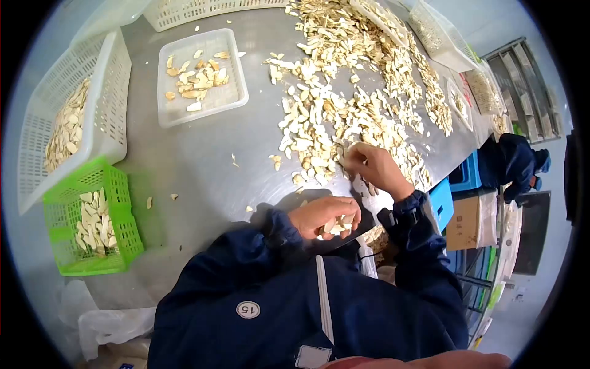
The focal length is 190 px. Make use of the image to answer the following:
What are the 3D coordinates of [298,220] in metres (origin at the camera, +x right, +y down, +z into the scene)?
(0.015, 0.075, 0.330)

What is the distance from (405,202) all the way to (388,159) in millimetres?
92

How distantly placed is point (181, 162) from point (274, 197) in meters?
0.21

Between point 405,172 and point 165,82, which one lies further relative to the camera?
point 405,172

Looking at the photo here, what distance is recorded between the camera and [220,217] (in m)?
0.36

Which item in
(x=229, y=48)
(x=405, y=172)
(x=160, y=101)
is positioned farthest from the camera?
(x=405, y=172)

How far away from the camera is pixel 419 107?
530mm

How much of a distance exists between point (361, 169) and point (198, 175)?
0.34m

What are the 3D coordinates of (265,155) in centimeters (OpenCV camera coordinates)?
(-5.1, -4.6, 39.3)

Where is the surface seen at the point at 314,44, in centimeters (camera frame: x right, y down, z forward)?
(7.0, -38.6, 44.4)

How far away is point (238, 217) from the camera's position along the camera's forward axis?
36.6cm

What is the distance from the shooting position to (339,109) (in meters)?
0.44

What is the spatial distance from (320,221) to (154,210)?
355 mm

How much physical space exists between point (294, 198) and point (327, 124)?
0.19m

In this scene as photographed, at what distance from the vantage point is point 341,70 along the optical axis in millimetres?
463

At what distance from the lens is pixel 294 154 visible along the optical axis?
15.94 inches

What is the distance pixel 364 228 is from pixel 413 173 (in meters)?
0.23

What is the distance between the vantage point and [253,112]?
395 mm

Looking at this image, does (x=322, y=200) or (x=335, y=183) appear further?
(x=335, y=183)

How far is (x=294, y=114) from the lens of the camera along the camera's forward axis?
1.343ft

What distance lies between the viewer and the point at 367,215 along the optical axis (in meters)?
0.43

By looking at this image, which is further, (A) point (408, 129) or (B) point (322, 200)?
(A) point (408, 129)

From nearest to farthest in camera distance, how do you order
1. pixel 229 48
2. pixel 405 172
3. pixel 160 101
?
pixel 160 101
pixel 229 48
pixel 405 172
